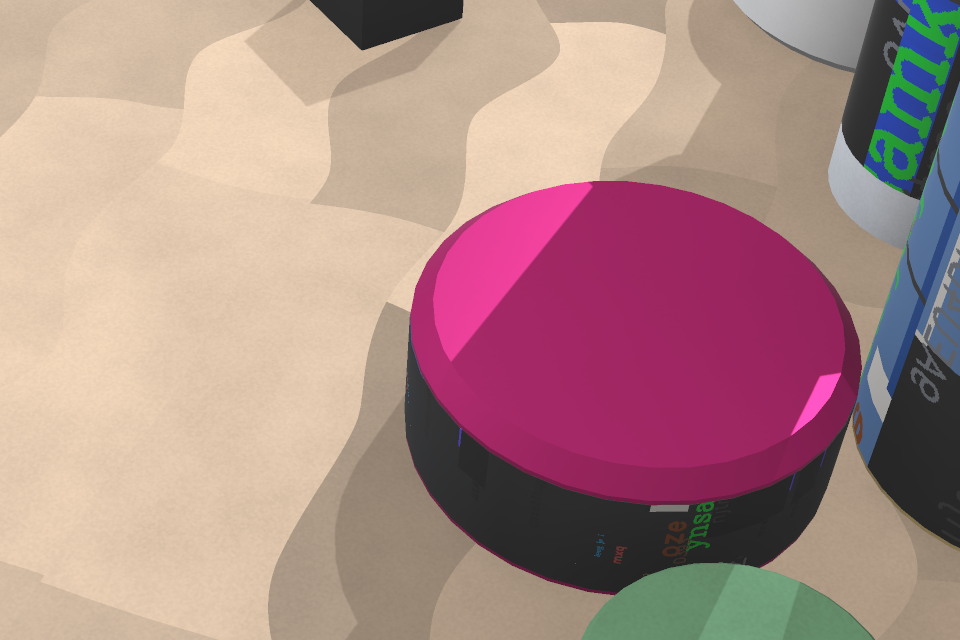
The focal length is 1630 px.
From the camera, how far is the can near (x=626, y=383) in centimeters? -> 29.1 cm.
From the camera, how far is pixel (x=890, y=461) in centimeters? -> 31.3 cm.
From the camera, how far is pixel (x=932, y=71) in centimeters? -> 34.7 cm.
